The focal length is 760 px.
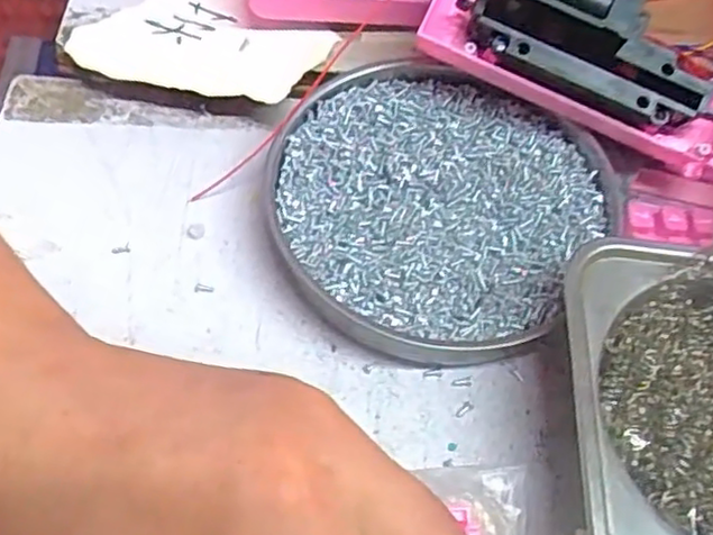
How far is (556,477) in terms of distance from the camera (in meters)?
0.264

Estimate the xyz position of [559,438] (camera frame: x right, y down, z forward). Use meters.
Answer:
(0.072, 0.061, 0.272)

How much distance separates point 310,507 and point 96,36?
10.47 inches

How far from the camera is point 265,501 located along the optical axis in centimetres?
14.0

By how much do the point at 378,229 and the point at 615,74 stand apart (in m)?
0.108

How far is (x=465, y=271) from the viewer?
29.3cm

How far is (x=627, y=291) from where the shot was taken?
258mm

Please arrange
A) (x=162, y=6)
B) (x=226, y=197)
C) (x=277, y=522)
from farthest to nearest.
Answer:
(x=162, y=6) > (x=226, y=197) > (x=277, y=522)

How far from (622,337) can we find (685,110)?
102 mm

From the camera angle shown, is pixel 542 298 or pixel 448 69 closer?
pixel 542 298

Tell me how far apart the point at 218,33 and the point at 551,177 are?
6.32 inches

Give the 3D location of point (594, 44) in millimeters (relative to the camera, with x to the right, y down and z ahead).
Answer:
(90, -84, 289)

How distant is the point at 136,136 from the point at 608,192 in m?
0.200

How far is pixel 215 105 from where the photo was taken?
0.336 metres

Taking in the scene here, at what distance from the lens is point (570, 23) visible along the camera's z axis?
11.31 inches

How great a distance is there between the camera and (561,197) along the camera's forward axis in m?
0.307

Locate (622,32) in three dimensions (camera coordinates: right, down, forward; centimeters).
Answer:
(9.9, -8.8, 28.4)

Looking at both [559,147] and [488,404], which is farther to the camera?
[559,147]

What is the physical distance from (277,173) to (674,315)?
155mm

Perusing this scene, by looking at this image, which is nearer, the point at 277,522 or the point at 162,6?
the point at 277,522

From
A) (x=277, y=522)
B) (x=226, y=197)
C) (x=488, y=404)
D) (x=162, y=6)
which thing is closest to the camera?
(x=277, y=522)

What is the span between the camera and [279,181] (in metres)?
0.301

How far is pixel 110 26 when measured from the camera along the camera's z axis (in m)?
0.343
